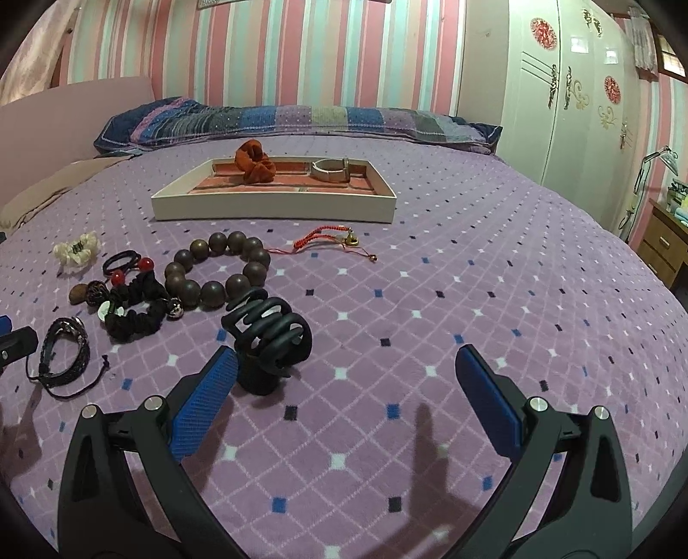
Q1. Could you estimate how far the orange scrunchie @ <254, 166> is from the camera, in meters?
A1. About 0.409 m

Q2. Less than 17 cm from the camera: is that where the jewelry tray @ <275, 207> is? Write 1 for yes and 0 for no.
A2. 0

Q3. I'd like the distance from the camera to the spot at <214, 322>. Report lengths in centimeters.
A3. About 16.4 cm

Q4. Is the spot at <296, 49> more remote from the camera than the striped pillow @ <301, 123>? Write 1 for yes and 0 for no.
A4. 1

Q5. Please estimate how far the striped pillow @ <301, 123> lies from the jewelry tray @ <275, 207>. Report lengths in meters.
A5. About 0.931 m

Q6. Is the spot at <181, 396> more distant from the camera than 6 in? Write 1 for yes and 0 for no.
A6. 0

